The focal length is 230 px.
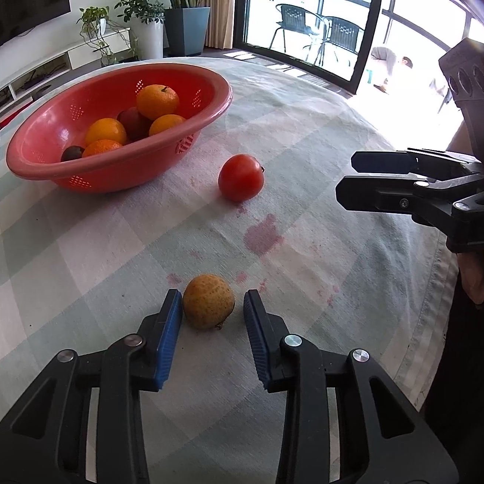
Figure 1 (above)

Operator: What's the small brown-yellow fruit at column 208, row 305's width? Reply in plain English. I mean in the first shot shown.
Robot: To grasp the small brown-yellow fruit at column 208, row 305, the gripper must open about 0.026 meters.
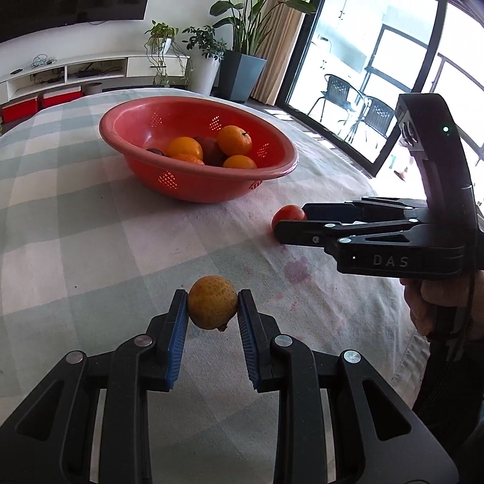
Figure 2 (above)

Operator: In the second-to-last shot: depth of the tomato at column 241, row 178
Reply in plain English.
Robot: The tomato at column 241, row 178 lies at roughly 0.146 meters from the camera.
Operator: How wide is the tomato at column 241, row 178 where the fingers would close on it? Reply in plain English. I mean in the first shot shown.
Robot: From the image, the width of the tomato at column 241, row 178 is estimated at 0.035 meters.
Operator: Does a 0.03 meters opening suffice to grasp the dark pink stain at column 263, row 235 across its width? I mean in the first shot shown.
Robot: yes
